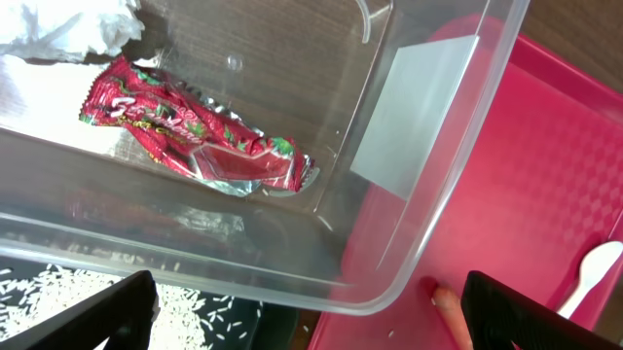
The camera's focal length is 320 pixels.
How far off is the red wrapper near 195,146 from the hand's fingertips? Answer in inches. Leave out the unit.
4.8
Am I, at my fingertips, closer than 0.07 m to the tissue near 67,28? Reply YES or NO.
NO
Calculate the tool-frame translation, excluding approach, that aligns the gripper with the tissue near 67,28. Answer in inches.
left 4.4; up 2.7
